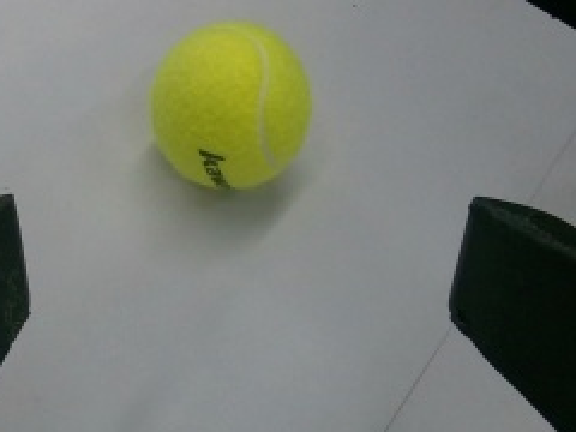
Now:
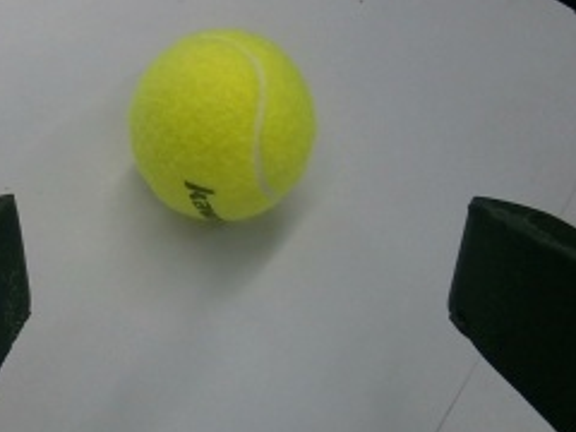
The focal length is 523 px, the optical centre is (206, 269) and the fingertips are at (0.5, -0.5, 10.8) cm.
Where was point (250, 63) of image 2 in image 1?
[255, 47]
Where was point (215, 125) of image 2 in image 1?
[225, 99]
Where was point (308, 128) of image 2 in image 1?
[305, 104]
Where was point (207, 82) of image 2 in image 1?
[218, 63]
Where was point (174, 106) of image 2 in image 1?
[189, 84]
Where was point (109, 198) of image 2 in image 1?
[129, 172]
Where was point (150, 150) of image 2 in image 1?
[168, 122]
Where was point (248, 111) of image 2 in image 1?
[253, 87]
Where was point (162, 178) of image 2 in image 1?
[178, 148]
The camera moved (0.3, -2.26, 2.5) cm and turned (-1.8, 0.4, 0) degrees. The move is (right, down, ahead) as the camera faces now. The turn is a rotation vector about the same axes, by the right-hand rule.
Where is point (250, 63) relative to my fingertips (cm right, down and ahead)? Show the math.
In image 1: (255, 47)
Lens distortion: small
Corrected for the turn = (255, 47) rotated by (1.8, -0.4, 0) degrees = (252, 27)
Disparity in y = 27 - 63 = -36 px
Pixels from centre = 27 - 269 = -242 px
Depth = (focal length × move down - pixels from centre × move ahead) / disparity = (523 × (-2.26) - (-242) × 2.5) / (-36) = (-1181.98 - (-605)) / (-36) = -576.98 / (-36) = 16.0 cm
Right of the camera = (x - centre x) × depth / focal length = (250 - 206) × 16.0 / 523 = 1.3 cm
Down from the camera = (y - centre y) × depth / focal length = (63 - 269) × 16.0 / 523 = -6.3 cm
From the fingertips = (right, down, depth) - fingertips = (1.3, -6.3, 16.0) - (0.5, -0.5, 10.8) = (0.8, -5.8, 5.2) cm
Would closing now pinch that exact spot? no
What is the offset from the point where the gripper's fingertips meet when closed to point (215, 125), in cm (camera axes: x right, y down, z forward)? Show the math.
In image 1: (225, 99)
Lens distortion: small
Corrected for the turn = (225, 99) rotated by (1.8, -0.4, 0) degrees = (222, 81)
Disparity in y = 81 - 125 = -44 px
Pixels from centre = 81 - 269 = -188 px
Depth = (focal length × move down - pixels from centre × move ahead) / disparity = (523 × (-2.26) - (-188) × 2.5) / (-44) = (-1181.98 - (-470)) / (-44) = -711.98 / (-44) = 16.2 cm
Right of the camera = (x - centre x) × depth / focal length = (215 - 206) × 16.2 / 523 = 0.3 cm
Down from the camera = (y - centre y) × depth / focal length = (125 - 269) × 16.2 / 523 = -4.5 cm
From the fingertips = (right, down, depth) - fingertips = (0.3, -4.5, 16.2) - (0.5, -0.5, 10.8) = (-0.2, -4.0, 5.4) cm
Would closing now pinch that exact spot? no
